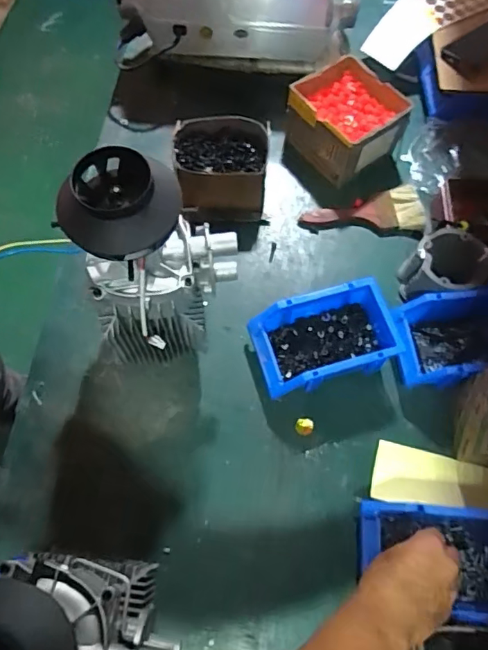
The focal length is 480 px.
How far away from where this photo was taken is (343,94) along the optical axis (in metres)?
0.803

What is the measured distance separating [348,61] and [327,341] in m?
0.467

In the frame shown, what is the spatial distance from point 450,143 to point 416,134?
0.195 ft

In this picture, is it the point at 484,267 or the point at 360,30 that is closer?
the point at 484,267

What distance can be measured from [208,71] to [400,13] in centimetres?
37.2

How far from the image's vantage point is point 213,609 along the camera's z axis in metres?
0.582

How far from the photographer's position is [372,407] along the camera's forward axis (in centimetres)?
66.7

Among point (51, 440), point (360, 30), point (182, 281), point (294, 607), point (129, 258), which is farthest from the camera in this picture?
point (360, 30)

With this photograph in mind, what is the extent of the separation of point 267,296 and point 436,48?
523mm

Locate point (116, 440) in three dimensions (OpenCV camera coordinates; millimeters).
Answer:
(-171, 155, 648)

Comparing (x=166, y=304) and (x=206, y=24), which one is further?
(x=206, y=24)

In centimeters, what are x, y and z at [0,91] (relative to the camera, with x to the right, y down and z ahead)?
(-92.4, -88.5, 183.5)

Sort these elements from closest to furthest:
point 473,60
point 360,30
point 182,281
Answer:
point 182,281 → point 473,60 → point 360,30

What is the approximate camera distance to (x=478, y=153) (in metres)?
0.821

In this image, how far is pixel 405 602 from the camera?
17.27 inches

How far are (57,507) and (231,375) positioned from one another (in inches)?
11.04

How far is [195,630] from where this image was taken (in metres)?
0.572

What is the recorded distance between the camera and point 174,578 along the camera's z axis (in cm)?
59.3

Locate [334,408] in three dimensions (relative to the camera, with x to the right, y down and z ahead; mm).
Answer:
(125, 115, 669)

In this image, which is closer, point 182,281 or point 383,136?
point 182,281

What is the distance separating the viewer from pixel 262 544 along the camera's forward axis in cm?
60.3

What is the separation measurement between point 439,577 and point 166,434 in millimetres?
361

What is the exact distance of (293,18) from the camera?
2.492 ft
